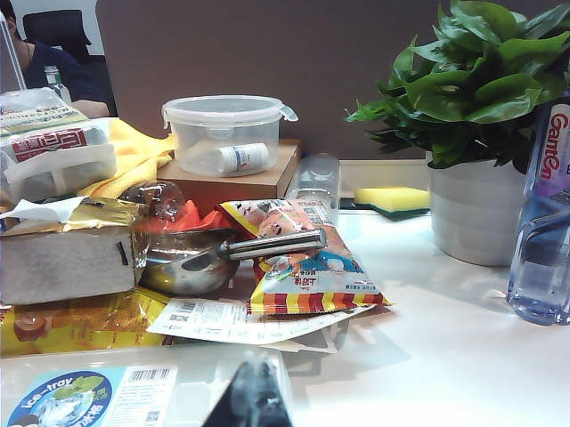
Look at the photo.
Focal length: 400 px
Q: If motion from the striped snack packet at x=307, y=271's position to the potted plant's position continued one more equal step, would it end up to the left or right of the potted plant?
A: Right.
Q: To push the potted plant off the nearer of the photo's left and right edges, which side of it do I poke, left or right?
A: Left.
Q: If this photo were rotated 180 degrees, which would then sit nearer the top edge, the striped snack packet at x=307, y=271 or the potted plant?
A: The striped snack packet.
Q: If the photo is rotated 90 degrees clockwise, which ends up farther left: the potted plant or the striped snack packet at x=307, y=271?
A: The striped snack packet.
